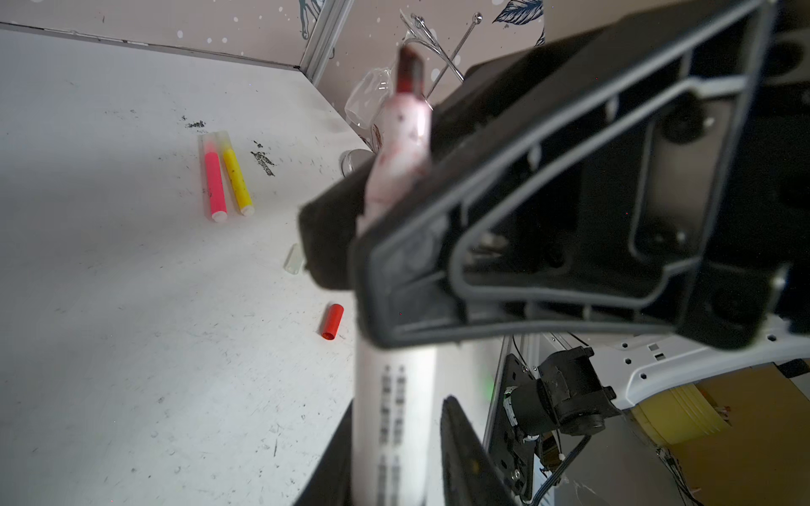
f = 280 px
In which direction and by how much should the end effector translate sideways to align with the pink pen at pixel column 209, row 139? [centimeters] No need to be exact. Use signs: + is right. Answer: -26
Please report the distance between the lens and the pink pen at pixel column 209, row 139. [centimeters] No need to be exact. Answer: 38
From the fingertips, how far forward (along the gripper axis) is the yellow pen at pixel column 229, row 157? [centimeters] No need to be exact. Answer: 32
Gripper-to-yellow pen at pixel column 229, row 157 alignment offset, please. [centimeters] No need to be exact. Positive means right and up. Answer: [-23, 2]
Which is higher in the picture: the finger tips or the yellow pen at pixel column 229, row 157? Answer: the yellow pen at pixel column 229, row 157
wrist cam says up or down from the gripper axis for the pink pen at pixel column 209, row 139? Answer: up
